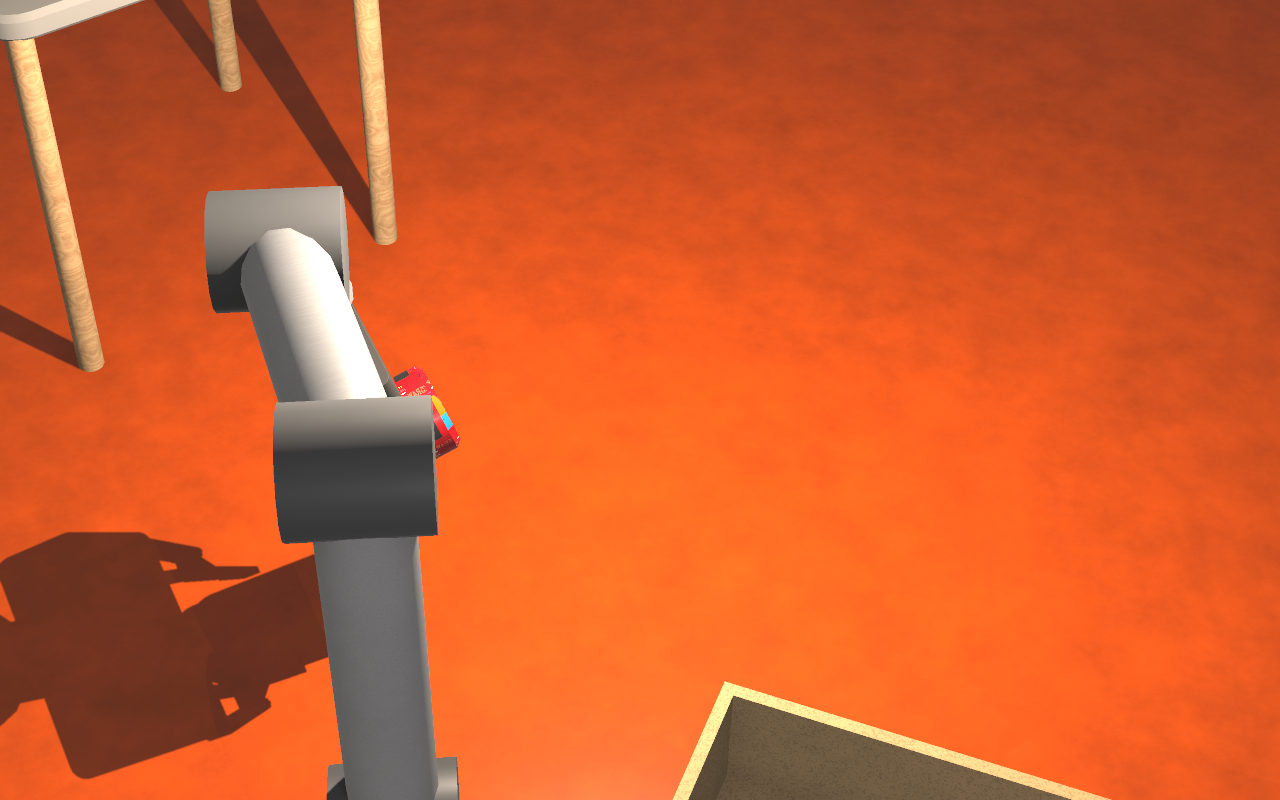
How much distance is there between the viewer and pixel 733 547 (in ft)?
6.885

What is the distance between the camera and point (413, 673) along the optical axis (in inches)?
59.60

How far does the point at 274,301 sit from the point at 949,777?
0.718 metres

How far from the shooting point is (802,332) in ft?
7.672

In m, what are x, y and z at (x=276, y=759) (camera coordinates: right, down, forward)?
(-0.335, 0.331, 1.897)

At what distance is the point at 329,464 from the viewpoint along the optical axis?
4.417 ft

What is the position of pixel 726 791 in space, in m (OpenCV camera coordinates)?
(0.079, 0.357, 1.878)

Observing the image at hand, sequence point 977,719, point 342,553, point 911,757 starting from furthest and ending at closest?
point 977,719 > point 911,757 > point 342,553

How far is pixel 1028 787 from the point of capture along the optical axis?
1.748 m

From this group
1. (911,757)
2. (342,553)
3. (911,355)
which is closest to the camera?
(342,553)

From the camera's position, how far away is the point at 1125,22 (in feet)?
9.221

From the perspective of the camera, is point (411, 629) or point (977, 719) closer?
point (411, 629)

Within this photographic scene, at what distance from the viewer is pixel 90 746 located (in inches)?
74.95

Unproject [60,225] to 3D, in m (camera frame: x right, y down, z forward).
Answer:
(-0.599, -0.180, 2.126)

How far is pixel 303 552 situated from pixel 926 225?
874 mm

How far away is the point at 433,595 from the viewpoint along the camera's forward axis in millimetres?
2044

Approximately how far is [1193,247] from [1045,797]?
93.9 centimetres

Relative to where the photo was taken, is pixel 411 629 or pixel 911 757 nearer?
pixel 411 629

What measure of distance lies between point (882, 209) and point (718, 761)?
90.2 centimetres

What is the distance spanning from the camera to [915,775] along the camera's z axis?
1792 mm

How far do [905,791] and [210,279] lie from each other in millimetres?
749

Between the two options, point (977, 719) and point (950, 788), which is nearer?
point (950, 788)

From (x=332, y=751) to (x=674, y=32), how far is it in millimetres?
1238
